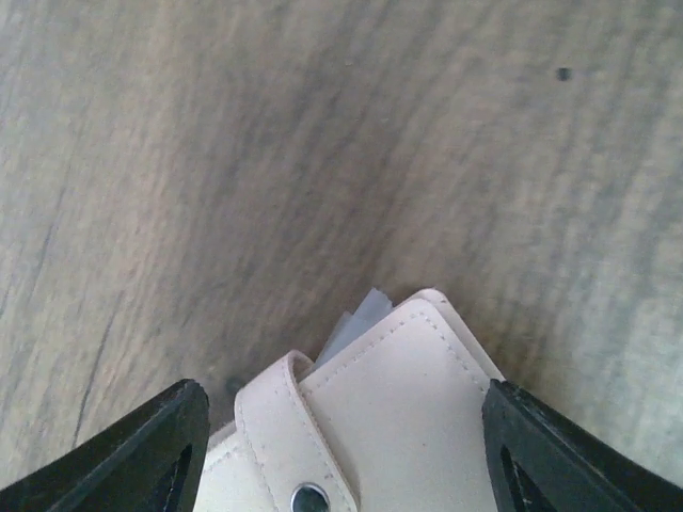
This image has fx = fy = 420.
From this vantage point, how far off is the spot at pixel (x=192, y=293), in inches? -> 5.4
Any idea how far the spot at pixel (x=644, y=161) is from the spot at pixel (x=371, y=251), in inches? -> 2.7
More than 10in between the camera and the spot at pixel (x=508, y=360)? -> no
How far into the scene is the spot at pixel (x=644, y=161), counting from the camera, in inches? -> 3.7
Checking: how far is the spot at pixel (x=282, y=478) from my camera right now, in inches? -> 4.0
